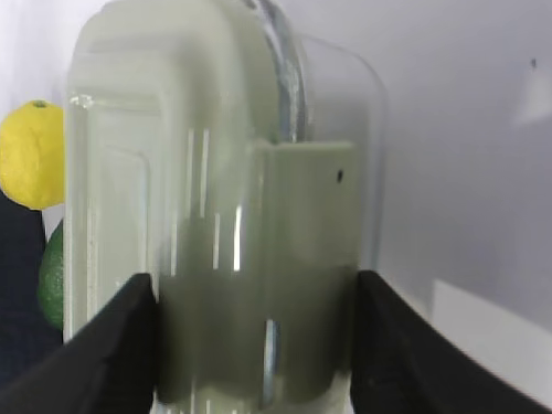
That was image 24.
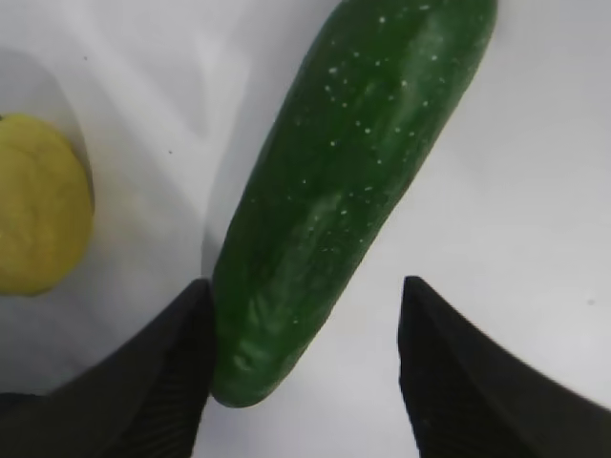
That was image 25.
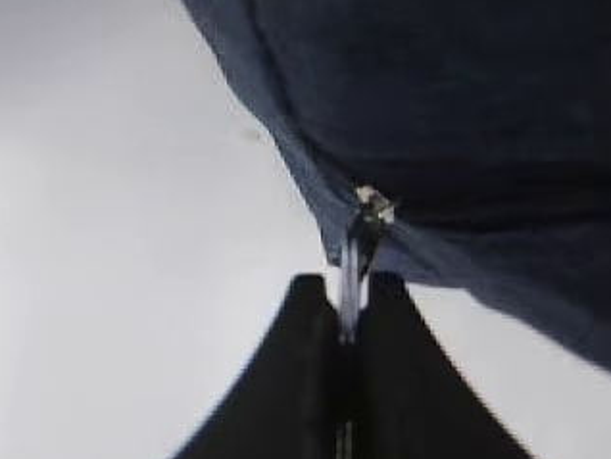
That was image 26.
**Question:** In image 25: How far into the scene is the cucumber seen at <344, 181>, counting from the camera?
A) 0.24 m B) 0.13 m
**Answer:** B)

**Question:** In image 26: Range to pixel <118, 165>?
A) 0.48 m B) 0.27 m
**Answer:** B)

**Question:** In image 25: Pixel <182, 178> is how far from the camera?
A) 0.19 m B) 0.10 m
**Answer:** A)

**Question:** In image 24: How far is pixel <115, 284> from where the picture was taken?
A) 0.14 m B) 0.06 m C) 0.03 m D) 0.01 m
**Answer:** A)

